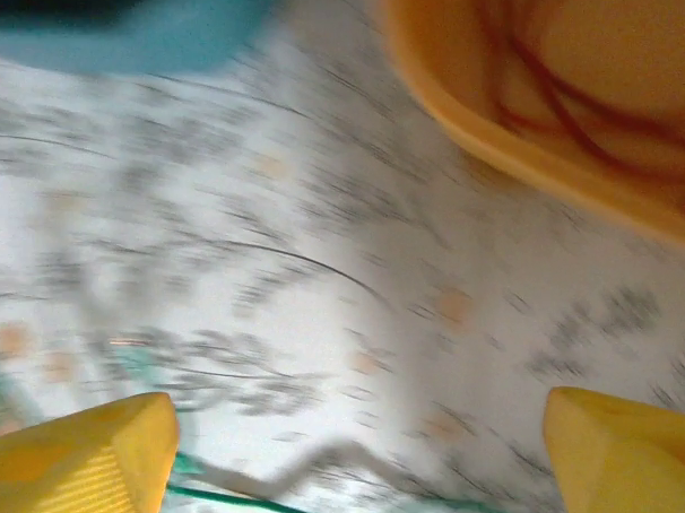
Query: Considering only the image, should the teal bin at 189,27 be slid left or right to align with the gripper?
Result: Right.
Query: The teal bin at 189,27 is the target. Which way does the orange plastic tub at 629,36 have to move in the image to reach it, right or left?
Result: Left.
